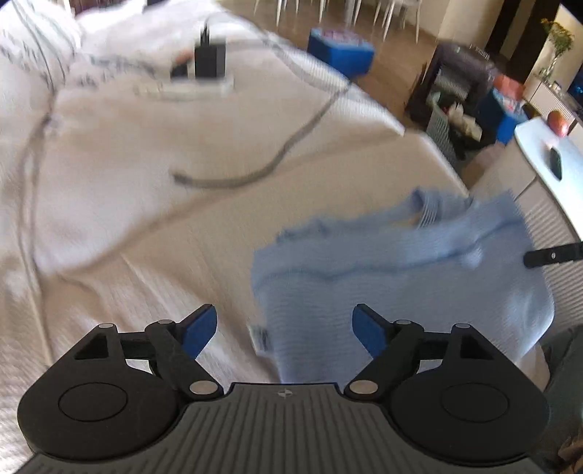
If I'm looking through this camera, how far away is the point at column 144, row 50? Report lengths in cm.
Answer: 50.0cm
Given the point at column 466, row 244 and the point at column 308, row 117, return the one farther from the camera.
Answer: the point at column 308, row 117
The point at column 86, row 428 is how far from the camera? Report lengths in cm.
Answer: 3.8cm
Depth reading at the point at column 112, row 260? Report lengths in cm.
Answer: 25.3cm
I'd like the distance from the camera to the point at column 366, row 104. Report lengths in cm.
Answer: 40.9cm
What is the depth value of the point at column 171, row 191? Report lengths in cm.
Answer: 30.6cm
